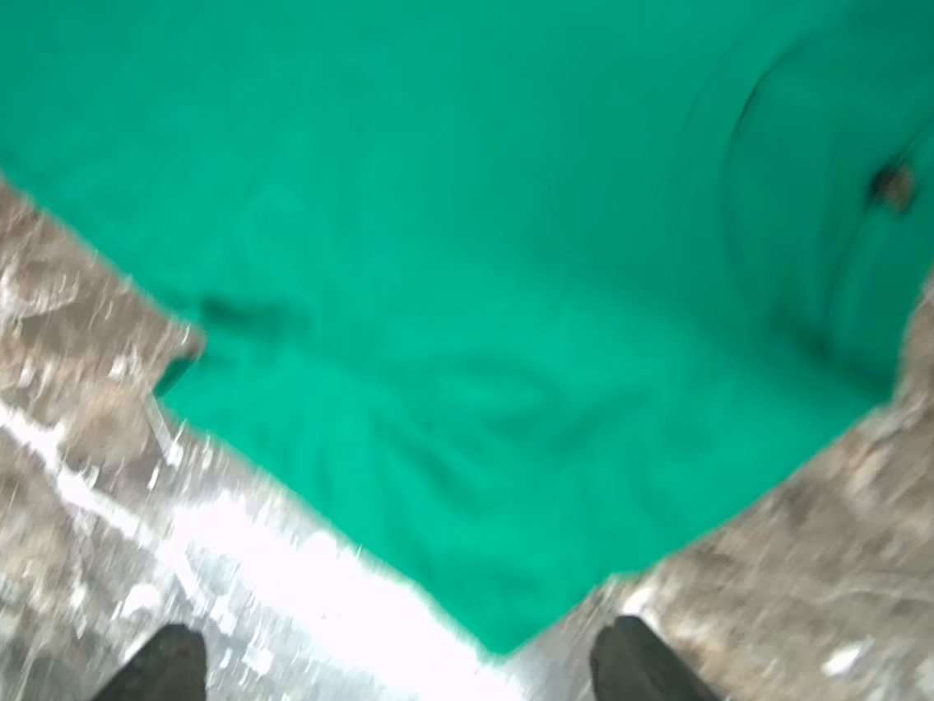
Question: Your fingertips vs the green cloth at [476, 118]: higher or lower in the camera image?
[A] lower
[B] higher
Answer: A

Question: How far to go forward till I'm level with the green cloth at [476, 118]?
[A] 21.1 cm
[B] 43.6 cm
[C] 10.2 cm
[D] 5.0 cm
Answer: A

